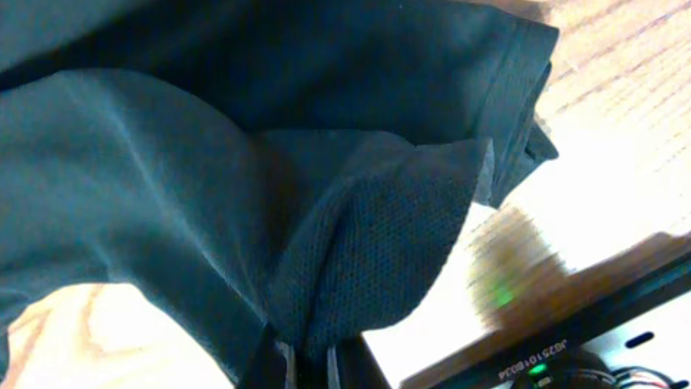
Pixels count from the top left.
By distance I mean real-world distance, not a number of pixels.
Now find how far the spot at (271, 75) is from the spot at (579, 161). approx. 6.9 in
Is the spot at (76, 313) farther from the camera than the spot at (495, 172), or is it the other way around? the spot at (76, 313)
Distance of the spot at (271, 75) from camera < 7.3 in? nope
